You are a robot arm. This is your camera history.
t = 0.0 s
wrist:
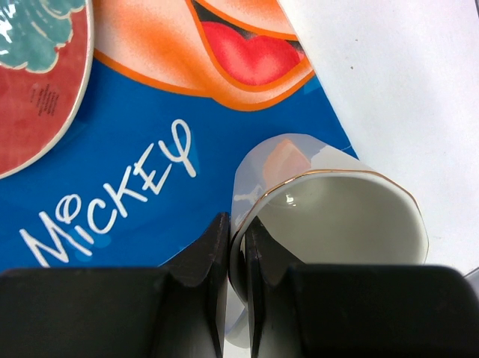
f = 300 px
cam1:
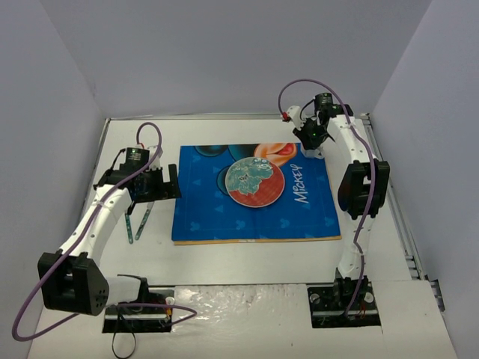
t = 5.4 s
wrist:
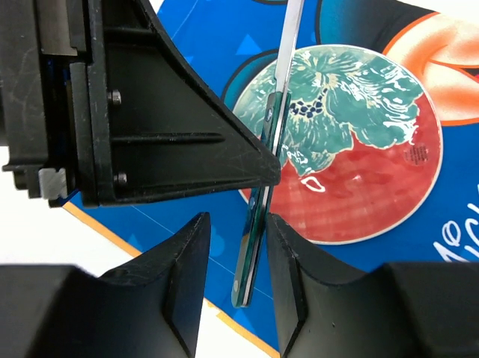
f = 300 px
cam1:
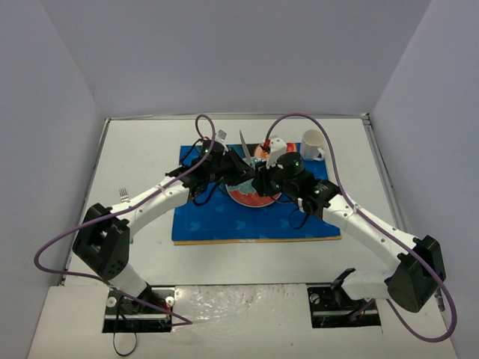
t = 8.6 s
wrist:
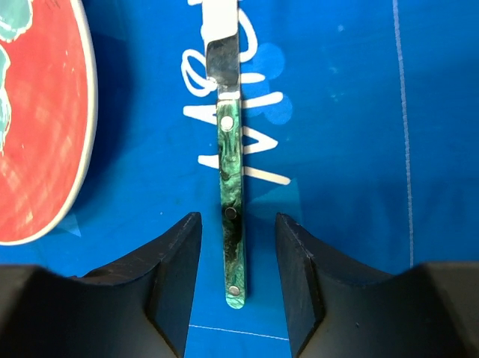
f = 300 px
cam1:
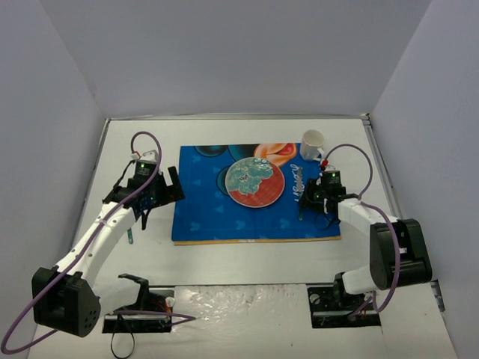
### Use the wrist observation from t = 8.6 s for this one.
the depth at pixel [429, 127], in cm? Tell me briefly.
Roughly 11.7cm.

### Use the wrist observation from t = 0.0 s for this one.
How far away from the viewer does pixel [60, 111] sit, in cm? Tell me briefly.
Maybe 18.5cm.

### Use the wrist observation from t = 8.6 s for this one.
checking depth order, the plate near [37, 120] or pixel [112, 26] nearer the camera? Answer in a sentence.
The closer one is pixel [112, 26].

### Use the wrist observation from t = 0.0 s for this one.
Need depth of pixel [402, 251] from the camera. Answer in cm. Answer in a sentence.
That's 14.2cm.

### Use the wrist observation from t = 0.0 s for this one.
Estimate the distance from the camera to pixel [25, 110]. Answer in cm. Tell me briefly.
18.7cm, roughly.

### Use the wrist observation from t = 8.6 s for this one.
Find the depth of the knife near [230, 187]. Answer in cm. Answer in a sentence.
I'd say 14.8cm.

